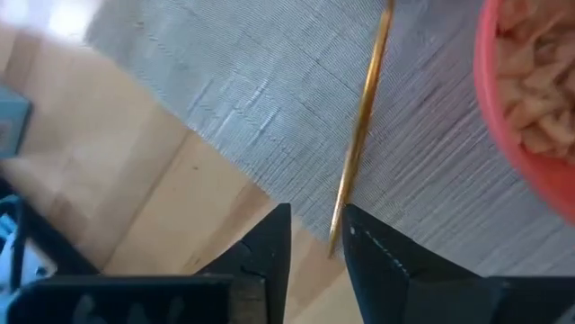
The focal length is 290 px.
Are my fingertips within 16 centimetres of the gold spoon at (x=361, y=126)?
Yes.
